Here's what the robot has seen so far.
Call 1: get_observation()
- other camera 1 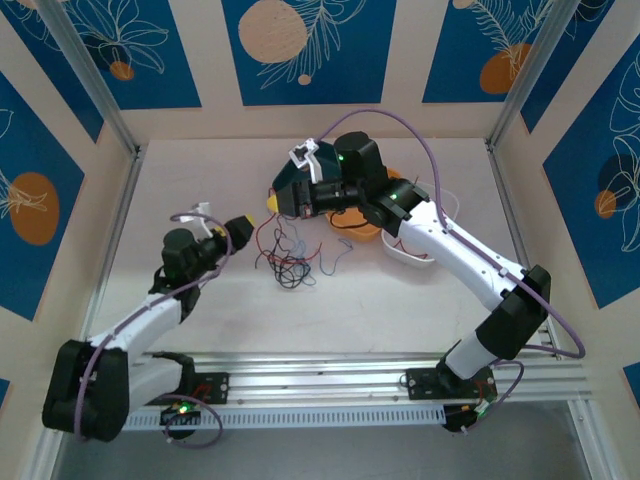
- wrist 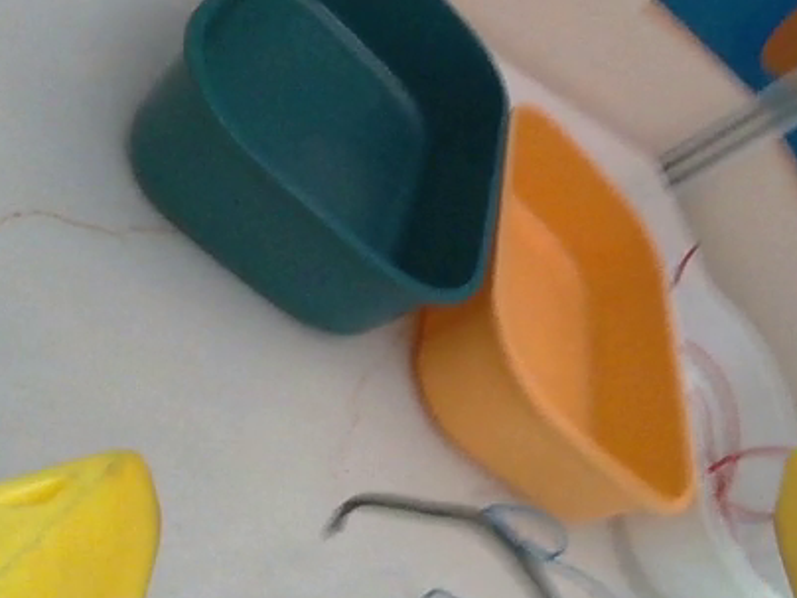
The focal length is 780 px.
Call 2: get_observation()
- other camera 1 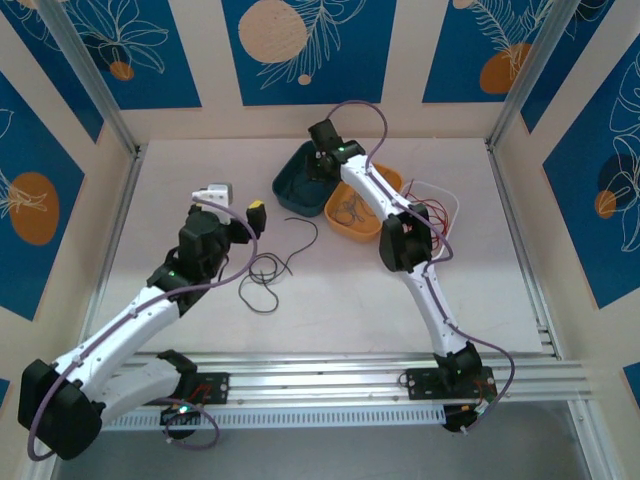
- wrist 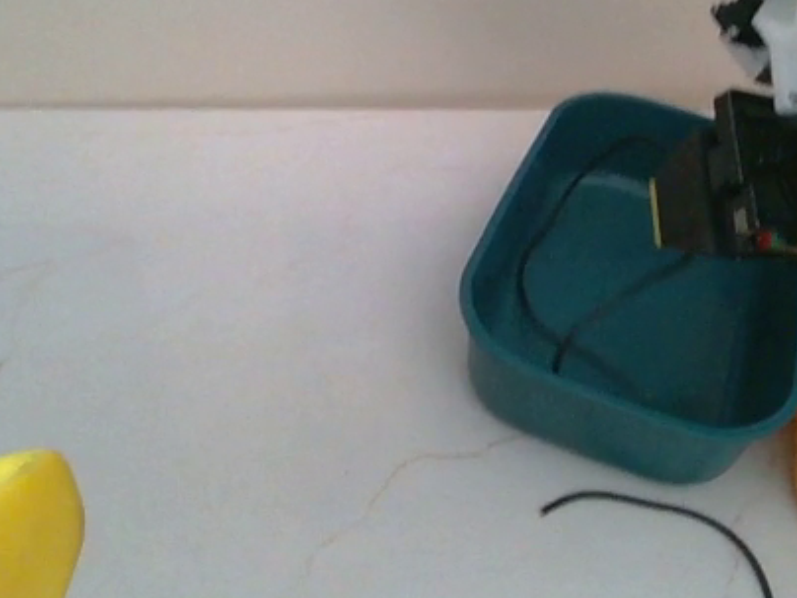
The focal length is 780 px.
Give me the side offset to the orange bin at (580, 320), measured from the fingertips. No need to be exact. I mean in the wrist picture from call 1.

3 inches to the right

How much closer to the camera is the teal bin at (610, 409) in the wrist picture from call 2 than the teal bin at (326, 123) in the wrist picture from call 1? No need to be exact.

4 inches

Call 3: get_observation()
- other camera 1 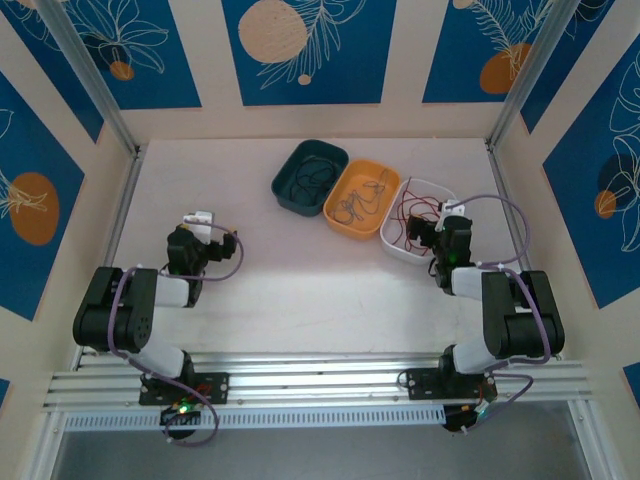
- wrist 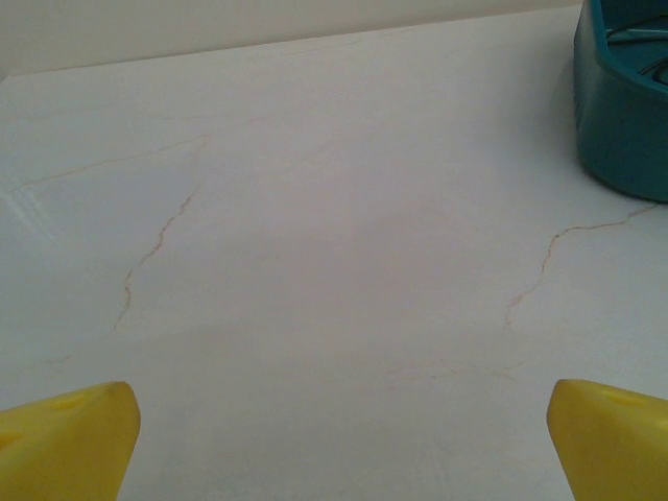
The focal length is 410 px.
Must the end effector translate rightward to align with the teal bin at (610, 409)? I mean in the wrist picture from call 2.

Yes

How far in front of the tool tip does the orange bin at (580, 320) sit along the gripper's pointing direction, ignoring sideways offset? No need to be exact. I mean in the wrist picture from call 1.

15 inches

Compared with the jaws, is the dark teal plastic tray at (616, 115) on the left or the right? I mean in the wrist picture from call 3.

Right

